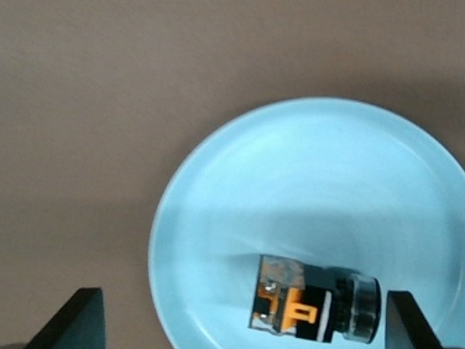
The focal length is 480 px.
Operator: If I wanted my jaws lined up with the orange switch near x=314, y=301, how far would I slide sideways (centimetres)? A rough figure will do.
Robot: It's 3 cm right.
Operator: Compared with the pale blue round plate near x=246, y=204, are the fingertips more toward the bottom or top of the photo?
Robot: The fingertips are nearer the bottom of the photo than the pale blue round plate near x=246, y=204.
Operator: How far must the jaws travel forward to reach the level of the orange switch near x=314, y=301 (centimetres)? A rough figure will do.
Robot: Something like 8 cm.
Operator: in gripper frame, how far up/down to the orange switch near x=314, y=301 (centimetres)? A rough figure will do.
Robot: It's 3 cm down in the gripper's frame.
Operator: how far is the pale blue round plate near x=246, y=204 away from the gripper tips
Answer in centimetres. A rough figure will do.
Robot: 11 cm, roughly.
